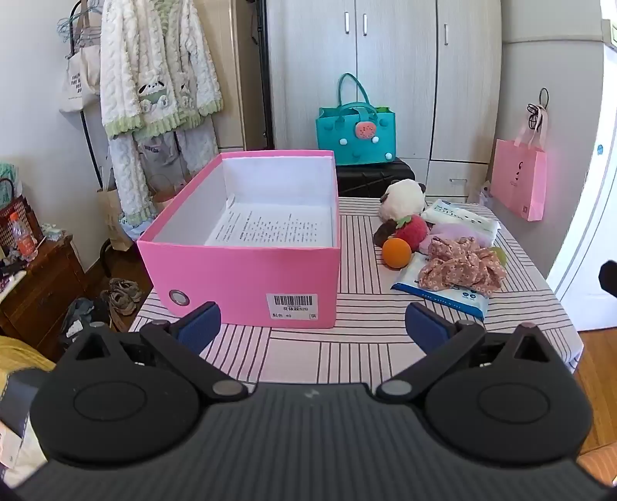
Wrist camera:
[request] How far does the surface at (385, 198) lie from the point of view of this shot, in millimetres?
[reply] About 463 millimetres
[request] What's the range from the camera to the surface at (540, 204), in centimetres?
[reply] About 78.8 centimetres
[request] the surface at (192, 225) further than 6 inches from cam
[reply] Yes
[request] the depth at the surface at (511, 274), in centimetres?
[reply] About 36.1 centimetres
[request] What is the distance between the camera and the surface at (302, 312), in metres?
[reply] About 0.285 metres
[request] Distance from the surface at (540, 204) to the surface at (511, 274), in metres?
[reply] About 0.697 metres
